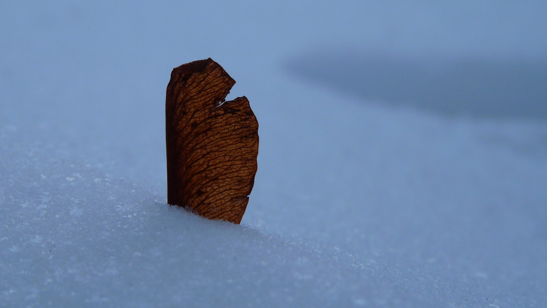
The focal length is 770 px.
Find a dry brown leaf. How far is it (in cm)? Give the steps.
Pixel: (209, 142)
Endpoints: (198, 60), (220, 218)
Span in the image = √((220 − 198)² + (218 − 60)²) = 160 px
True span ≈ 2.2 cm
Distance = focal length × true span ÷ span in the image = 770 × 2.2 ÷ 160 = 10.6 cm
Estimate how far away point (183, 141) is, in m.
0.108
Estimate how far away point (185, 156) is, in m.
0.108
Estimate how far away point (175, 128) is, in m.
0.107
